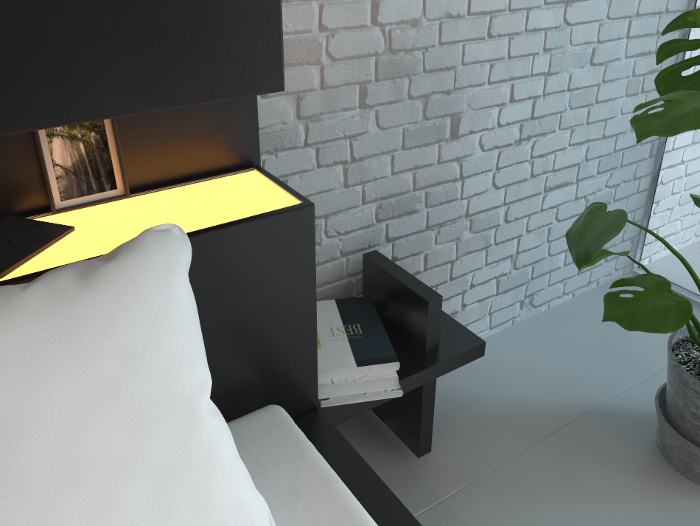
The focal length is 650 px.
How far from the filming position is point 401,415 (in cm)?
165

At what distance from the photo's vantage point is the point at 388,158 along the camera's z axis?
1.53 meters

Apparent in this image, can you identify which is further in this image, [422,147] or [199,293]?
[422,147]

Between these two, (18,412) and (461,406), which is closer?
(18,412)

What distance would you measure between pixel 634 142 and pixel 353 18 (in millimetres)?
1201

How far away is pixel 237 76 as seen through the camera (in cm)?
103

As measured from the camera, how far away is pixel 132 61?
93 cm

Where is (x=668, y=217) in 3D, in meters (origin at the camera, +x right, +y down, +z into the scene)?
(1.10, -0.16, 2.24)

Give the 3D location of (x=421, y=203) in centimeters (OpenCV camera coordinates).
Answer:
(18, -15, 166)

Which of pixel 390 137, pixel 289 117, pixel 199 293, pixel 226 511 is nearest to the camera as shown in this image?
pixel 226 511

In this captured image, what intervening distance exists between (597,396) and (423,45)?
1.07 metres

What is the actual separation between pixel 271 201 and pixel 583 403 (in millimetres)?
1153

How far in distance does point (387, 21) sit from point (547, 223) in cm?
92

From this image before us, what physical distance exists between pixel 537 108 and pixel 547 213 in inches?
14.2

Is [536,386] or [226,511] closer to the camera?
[226,511]

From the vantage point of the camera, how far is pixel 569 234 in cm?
139

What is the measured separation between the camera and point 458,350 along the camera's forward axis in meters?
1.50

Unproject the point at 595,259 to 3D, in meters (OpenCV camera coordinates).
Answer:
(0.59, -0.01, 1.59)

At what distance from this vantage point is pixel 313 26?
1271 mm

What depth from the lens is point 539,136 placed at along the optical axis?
5.93ft

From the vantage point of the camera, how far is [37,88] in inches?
34.4

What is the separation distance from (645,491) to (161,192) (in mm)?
1272

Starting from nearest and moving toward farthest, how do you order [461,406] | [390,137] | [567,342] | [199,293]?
[199,293]
[390,137]
[461,406]
[567,342]
